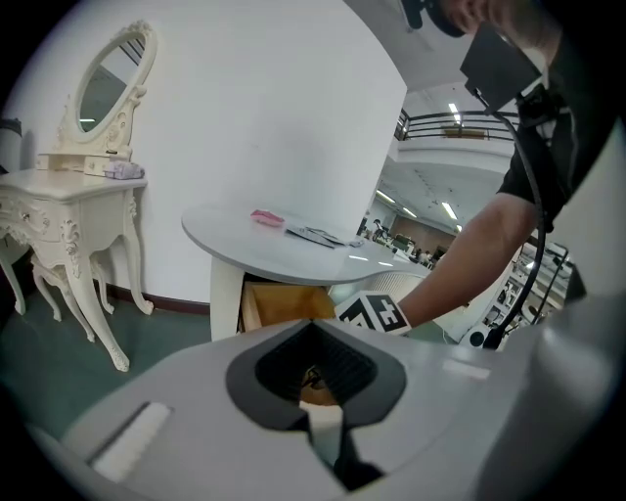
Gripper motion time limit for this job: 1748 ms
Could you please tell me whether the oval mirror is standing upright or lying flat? Standing upright
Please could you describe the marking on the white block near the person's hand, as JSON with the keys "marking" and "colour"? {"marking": "blocky square-edged shapes", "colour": "black"}
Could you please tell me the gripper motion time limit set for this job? The gripper motion time limit for this job is 1748 ms.
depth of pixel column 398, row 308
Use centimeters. 17.2 cm.
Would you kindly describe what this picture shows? A wide-angle view from a gripper shows a grey curved table with a few items on it, a cream dressing table with a mirror against a white wall, and a person's arm on the right in a large indoor space.
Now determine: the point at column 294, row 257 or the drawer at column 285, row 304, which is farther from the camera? The drawer.
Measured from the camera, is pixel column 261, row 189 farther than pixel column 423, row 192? No.
